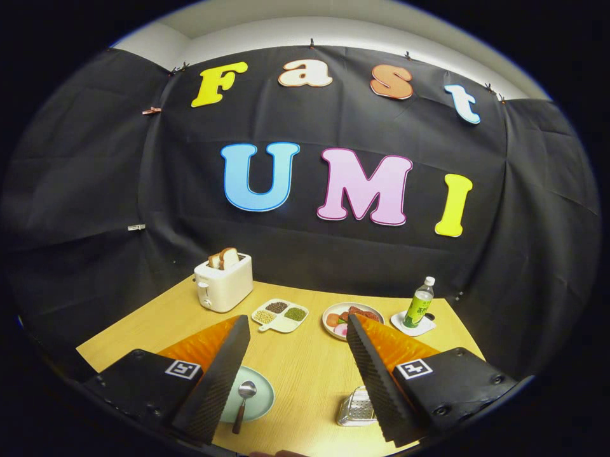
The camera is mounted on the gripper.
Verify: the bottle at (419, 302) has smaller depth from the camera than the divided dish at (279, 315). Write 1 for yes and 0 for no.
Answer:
1
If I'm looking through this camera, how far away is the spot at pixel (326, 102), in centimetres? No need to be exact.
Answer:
73
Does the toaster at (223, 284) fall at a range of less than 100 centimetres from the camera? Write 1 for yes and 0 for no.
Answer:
1
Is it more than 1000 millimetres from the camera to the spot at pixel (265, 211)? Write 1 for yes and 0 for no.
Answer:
0
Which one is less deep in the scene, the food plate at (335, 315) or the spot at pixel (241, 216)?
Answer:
food plate at (335, 315)
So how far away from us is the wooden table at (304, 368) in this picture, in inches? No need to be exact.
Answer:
16
